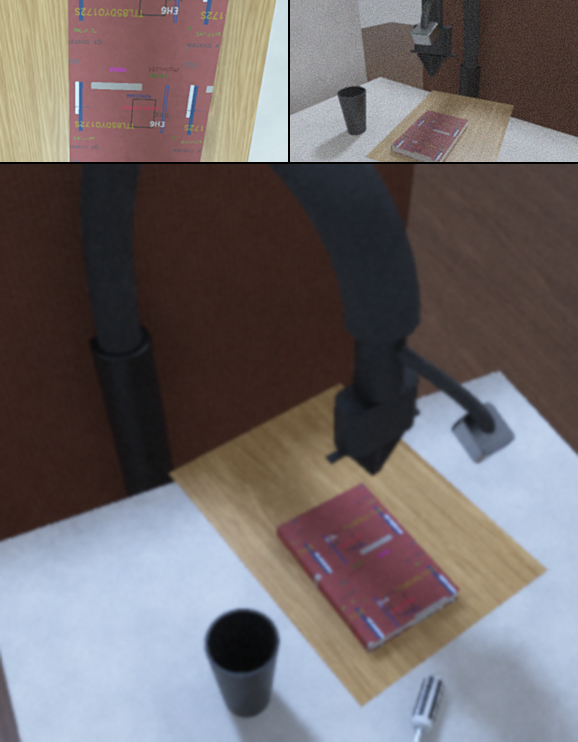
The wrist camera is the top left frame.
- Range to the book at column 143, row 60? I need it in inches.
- 10.7 inches
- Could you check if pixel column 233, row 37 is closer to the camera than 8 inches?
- nope
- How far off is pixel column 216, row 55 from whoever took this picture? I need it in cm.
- 27.7 centimetres
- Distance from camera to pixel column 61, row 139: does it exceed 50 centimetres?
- nope
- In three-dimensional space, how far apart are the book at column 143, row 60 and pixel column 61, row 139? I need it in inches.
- 4.6 inches
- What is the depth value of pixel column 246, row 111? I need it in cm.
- 31.8 centimetres
